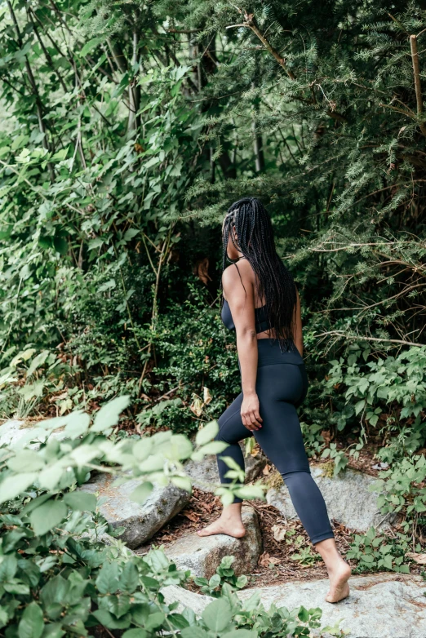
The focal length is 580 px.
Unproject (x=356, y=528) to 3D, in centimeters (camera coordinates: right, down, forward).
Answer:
(98, 143, 398)

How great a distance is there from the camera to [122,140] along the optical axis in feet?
16.9

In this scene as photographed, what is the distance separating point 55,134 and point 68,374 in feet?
7.86

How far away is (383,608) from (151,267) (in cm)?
343

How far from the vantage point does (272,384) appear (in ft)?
10.3

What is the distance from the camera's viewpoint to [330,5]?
3.48m

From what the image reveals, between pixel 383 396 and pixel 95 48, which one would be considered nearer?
pixel 383 396

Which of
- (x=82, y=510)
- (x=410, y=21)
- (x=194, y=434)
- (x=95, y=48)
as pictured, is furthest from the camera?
(x=95, y=48)

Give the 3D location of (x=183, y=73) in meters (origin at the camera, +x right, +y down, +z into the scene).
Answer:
(-0.21, -1.74, 4.12)

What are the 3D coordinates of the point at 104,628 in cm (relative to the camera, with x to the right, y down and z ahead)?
(-30, 84, 158)

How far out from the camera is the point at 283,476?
3.04 m

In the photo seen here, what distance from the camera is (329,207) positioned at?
4926 millimetres

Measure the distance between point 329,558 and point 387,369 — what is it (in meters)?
1.55

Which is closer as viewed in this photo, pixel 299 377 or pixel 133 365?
pixel 299 377

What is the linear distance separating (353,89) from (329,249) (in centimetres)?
106

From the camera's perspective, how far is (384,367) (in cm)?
395

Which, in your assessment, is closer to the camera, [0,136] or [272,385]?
[272,385]

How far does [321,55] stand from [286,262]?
149 cm

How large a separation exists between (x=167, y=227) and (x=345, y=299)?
1611 millimetres

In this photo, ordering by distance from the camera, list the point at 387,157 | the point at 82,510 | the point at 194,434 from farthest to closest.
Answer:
the point at 194,434, the point at 387,157, the point at 82,510

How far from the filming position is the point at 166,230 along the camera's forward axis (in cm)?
518

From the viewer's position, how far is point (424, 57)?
3158 millimetres

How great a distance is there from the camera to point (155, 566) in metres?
1.62
